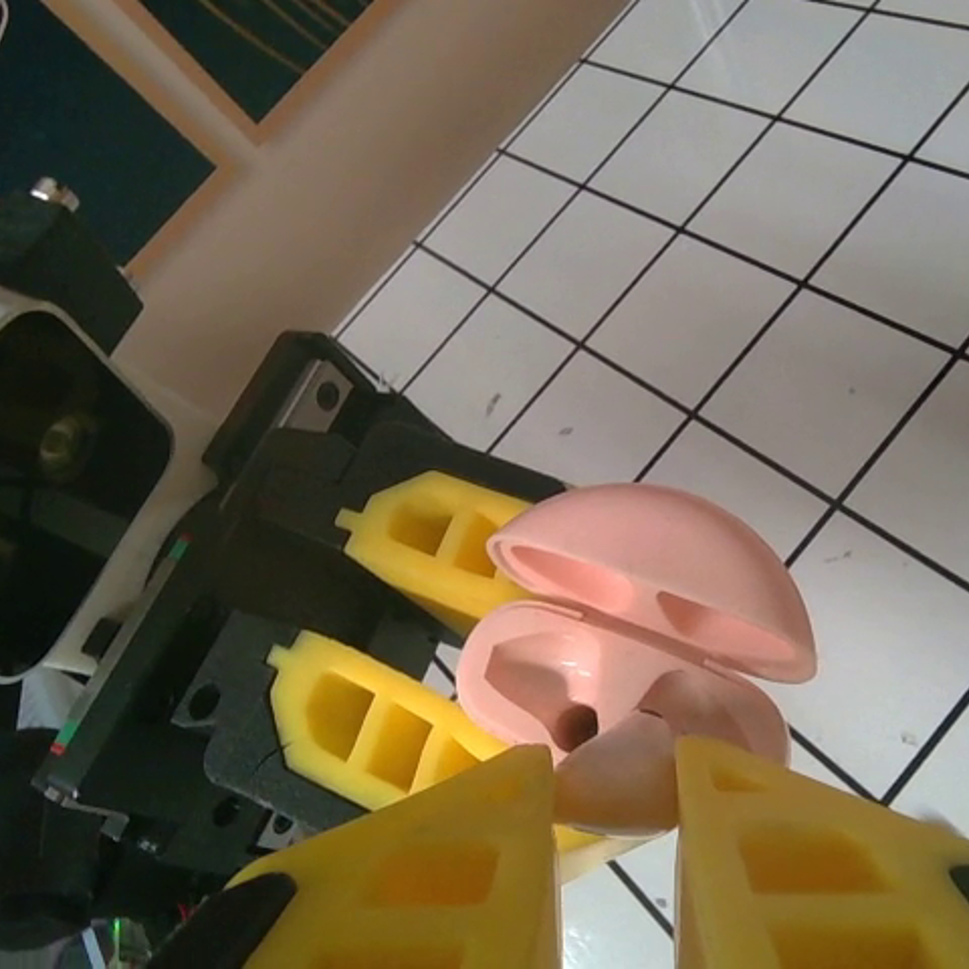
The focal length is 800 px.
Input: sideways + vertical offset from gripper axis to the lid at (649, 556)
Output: 0.4 cm right and 2.0 cm up
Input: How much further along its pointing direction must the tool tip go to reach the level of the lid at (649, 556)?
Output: 1.9 cm
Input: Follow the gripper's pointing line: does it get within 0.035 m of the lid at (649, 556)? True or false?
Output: True
